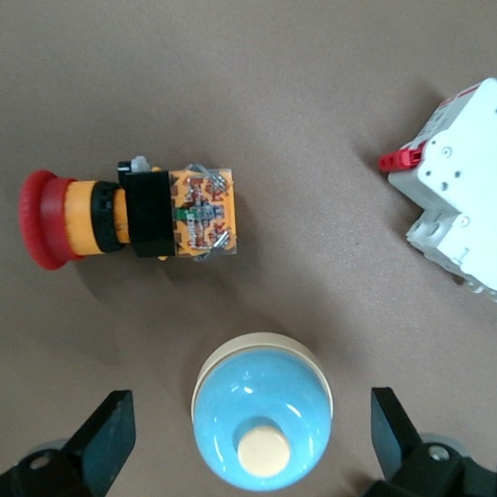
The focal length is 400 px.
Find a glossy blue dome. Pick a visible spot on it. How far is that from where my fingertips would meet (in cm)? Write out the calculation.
Where the fingertips would meet: at (252, 395), depth ≈ 16.4 cm
Glossy blue dome: at (259, 387), depth ≈ 15.7 cm
Forward = object depth − fingertip depth = 15.7 − 16.4 = -0.7 cm
Right of the fingertips ≈ 0.3 cm
Down from the fingertips ≈ -0.6 cm
Straight-line distance = √(forward² + right² + down²) = √((-0.7)² + 0.3² + (-0.6)²) = 1.0 cm
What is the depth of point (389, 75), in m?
0.173
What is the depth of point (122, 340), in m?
0.183
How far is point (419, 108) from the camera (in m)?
0.176
